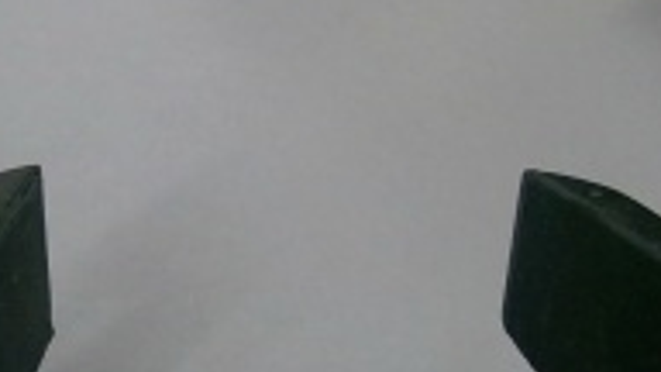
> Estimate, in the real 3D scene, the distance from the point at <63, 328> to the point at <376, 366>. I need it in centimetres. No need to be exact.
7 cm.
> Estimate, in the real 3D scene, the distance from the point at <452, 363> to the point at <67, 287>. I need it in centimetres. No need to be exact.
9 cm.
> Estimate, in the real 3D scene, the distance from the point at <500, 177> to the point at <617, 218>. I need it in centimetres. No need to be exact.
14 cm.
